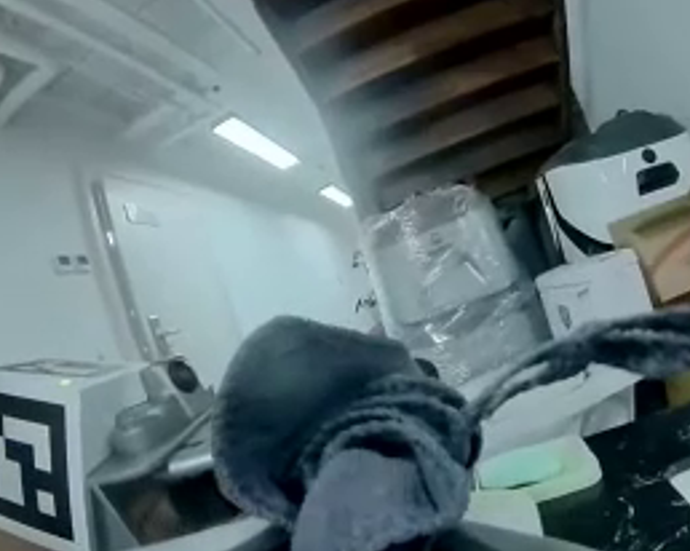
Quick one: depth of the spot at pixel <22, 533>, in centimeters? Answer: About 11.5 centimeters.
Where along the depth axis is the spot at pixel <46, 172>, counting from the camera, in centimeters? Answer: It's roughly 184.3 centimeters from the lens.
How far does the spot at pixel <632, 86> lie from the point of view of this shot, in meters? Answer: Roughly 1.403 meters.
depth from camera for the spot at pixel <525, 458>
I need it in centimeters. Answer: The depth is 37.6 centimeters.
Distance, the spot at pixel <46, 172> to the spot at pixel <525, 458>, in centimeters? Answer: Around 238.6 centimeters, point to point.
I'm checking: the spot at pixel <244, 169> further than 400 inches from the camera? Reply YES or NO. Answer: NO
